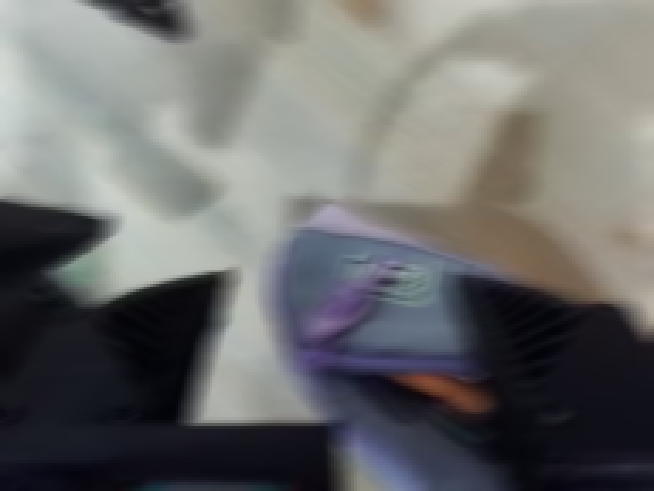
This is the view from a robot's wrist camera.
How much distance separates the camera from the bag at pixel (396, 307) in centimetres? 22.9
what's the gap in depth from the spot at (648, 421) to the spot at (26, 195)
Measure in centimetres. 26.9
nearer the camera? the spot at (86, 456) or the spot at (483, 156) spot at (86, 456)
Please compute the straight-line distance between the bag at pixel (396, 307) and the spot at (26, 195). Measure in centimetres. 30.2
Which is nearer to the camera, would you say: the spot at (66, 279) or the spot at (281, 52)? spot at (281, 52)
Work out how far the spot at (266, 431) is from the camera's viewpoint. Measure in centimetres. 10.2
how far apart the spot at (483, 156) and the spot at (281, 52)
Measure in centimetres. 12.1
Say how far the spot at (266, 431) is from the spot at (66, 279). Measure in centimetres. 34.3
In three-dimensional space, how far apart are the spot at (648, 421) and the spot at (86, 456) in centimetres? 11.6
